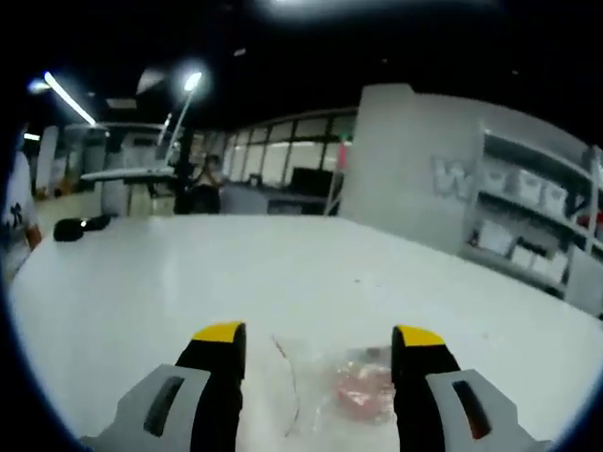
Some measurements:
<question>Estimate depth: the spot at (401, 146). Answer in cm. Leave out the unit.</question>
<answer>213.1</answer>
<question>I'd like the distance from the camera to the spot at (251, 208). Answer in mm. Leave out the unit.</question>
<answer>2149</answer>
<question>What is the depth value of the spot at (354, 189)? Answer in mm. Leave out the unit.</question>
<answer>2581</answer>
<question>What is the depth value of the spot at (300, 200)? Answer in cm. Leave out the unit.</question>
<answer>243.7</answer>
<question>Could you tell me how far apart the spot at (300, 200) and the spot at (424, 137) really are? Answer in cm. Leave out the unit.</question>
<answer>172.5</answer>
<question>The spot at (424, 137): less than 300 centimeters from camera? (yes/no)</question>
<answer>Yes.</answer>
